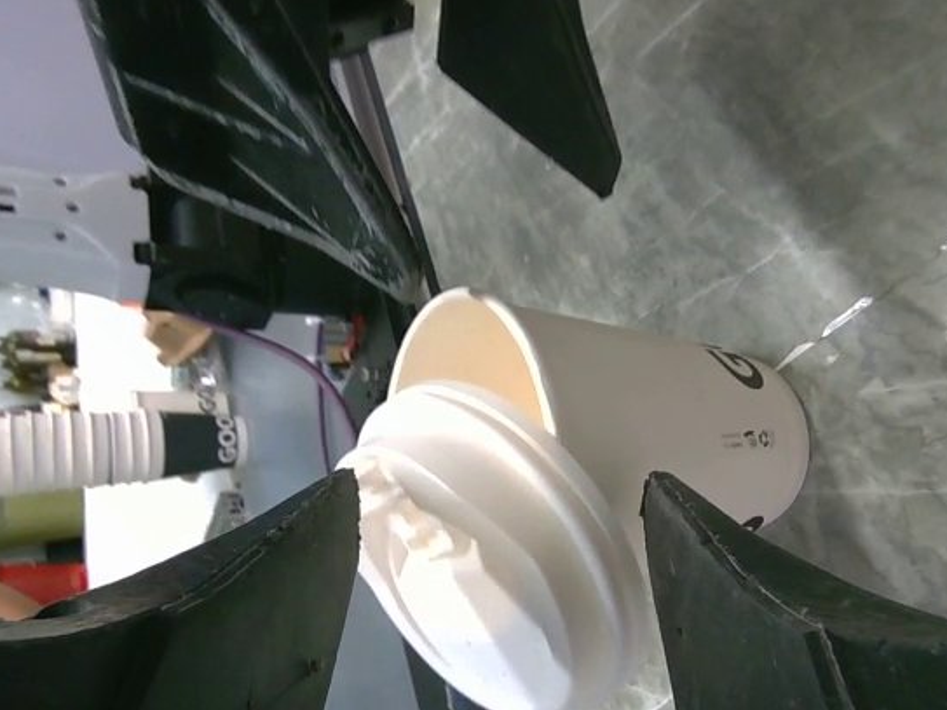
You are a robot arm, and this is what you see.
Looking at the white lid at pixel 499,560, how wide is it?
Just about 3.3 in.
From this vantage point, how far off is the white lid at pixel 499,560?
Approximately 5.4 in.
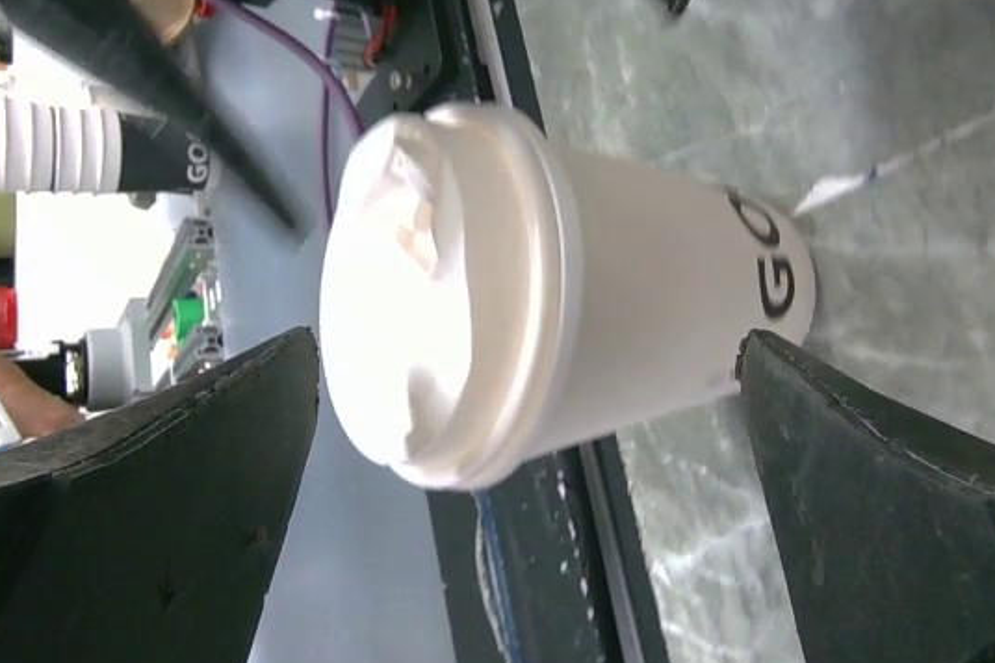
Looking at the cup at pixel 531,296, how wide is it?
Just about 3.0 in.
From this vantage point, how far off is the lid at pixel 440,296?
Approximately 5.5 in.
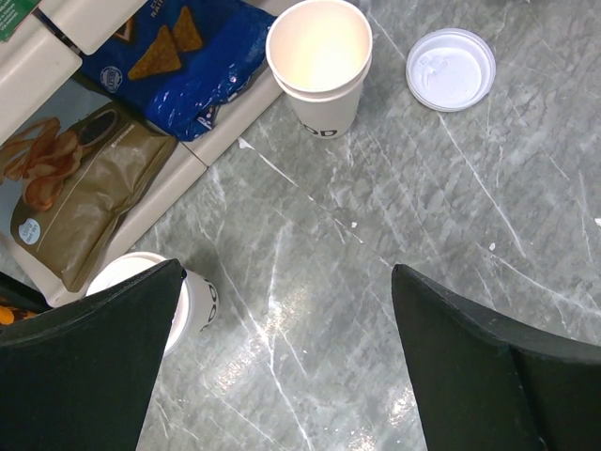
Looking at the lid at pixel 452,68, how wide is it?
Just about 3.6 in.
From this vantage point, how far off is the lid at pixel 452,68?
Approximately 16.0 in.
